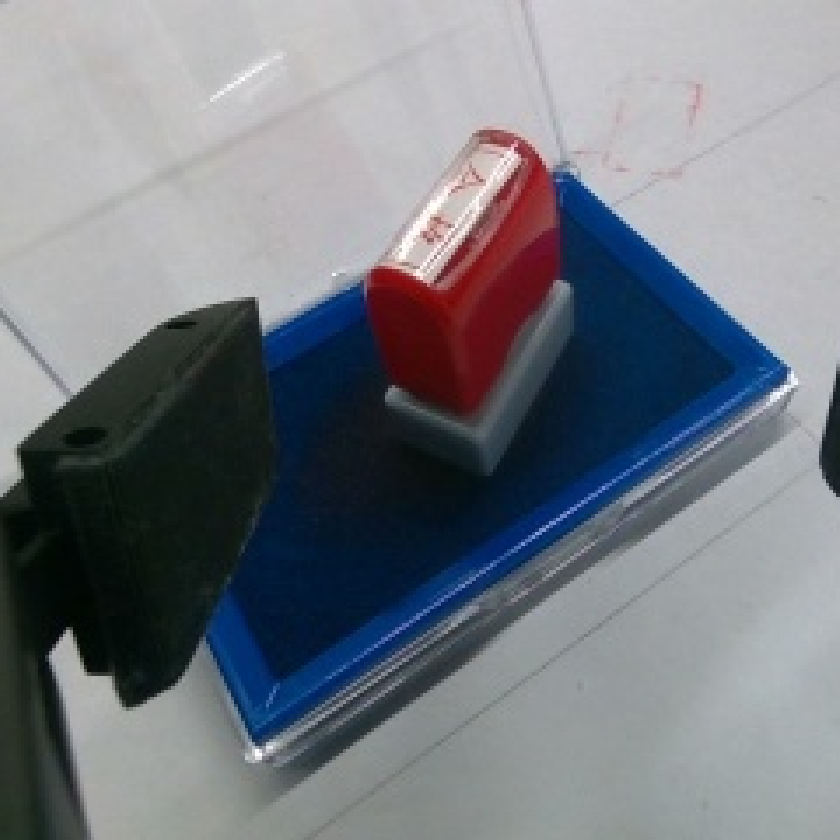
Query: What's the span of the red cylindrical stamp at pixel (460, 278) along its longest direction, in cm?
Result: 5.1 centimeters.
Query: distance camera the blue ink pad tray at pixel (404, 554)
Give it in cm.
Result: 15.5 centimeters.
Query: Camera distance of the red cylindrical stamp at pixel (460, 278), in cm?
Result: 12.7 centimeters.
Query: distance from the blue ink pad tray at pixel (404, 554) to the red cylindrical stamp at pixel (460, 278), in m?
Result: 0.060 meters.
